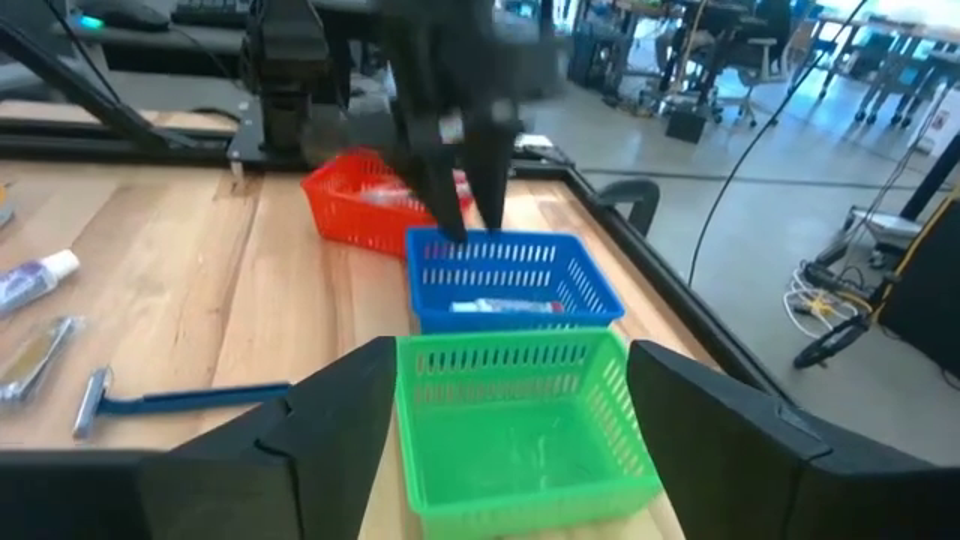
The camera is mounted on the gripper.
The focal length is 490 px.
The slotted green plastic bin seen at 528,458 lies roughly 21.3 cm from the fingertips.
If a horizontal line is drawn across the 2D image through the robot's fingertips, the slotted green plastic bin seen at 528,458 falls below it.
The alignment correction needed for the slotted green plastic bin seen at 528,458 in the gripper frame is 2.2 cm to the right and 15.6 cm down.
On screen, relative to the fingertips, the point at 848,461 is lower.
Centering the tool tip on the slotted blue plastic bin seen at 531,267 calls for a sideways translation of 3.9 cm to the right.
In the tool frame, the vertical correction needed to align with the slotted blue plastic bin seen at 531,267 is 9.3 cm down.
